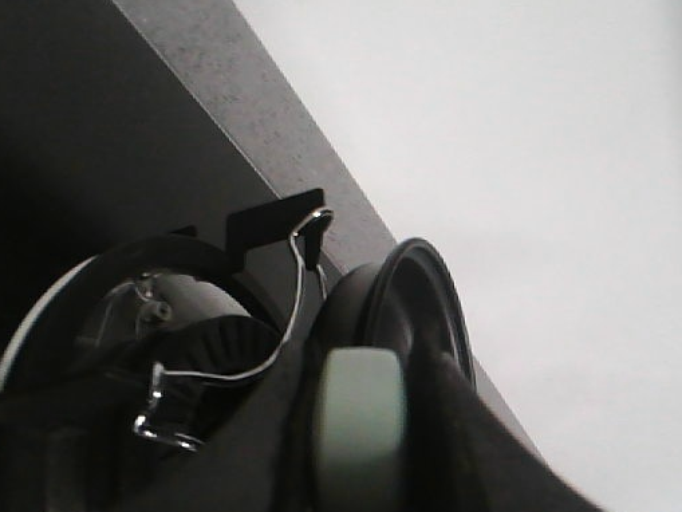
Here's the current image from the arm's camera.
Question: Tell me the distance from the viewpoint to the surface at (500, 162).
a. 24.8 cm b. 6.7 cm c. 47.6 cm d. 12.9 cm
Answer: c

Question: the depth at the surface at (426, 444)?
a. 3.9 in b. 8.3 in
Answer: a

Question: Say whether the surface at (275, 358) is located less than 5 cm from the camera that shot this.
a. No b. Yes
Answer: a

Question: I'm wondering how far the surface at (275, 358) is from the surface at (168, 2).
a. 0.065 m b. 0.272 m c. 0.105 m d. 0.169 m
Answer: b

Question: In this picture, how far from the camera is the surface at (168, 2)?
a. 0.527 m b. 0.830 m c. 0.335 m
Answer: c

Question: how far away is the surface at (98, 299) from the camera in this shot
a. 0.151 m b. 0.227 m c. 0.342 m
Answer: b

